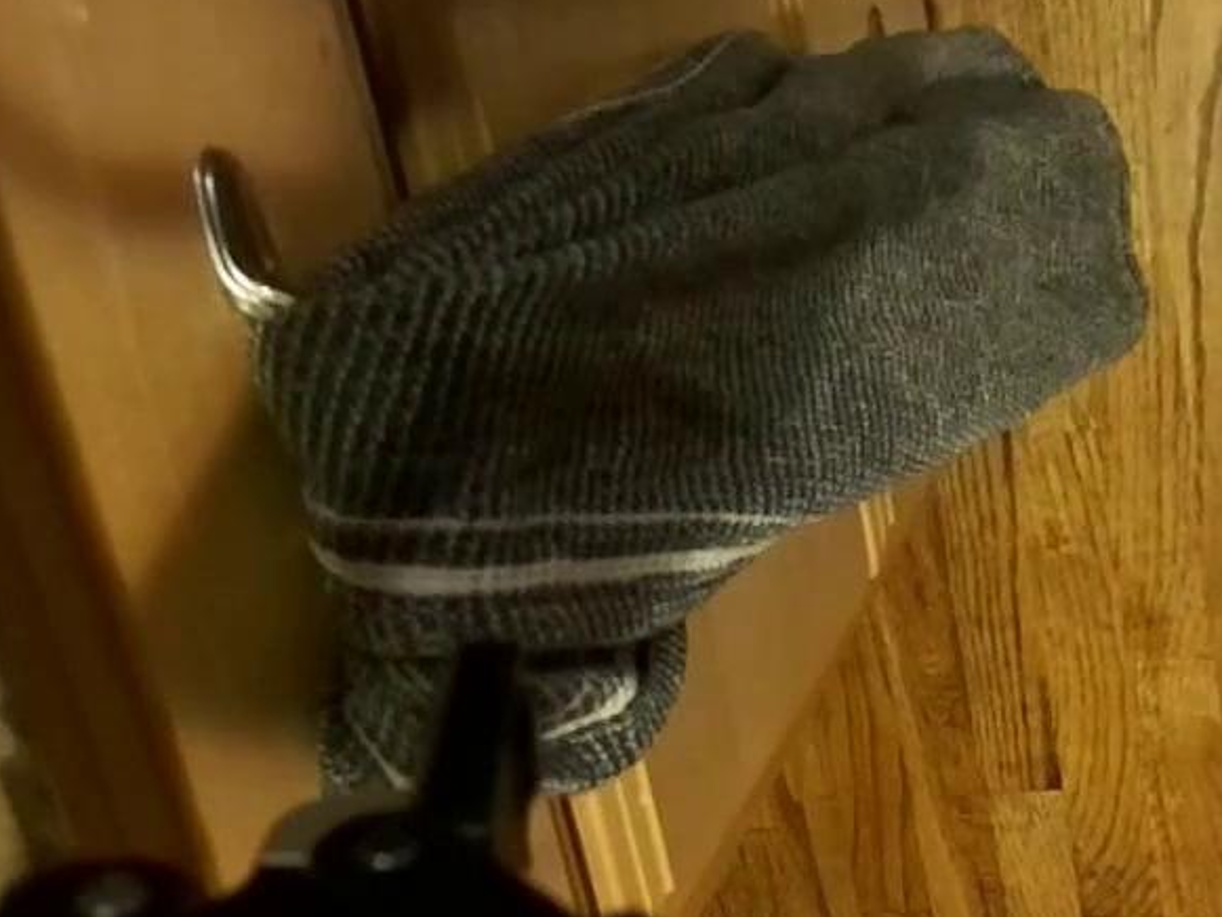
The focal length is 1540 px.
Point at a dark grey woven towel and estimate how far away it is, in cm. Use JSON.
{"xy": [779, 274], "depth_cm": 34.8}
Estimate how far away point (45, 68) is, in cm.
22.3
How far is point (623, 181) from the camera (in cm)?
30.7
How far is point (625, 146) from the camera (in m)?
0.345
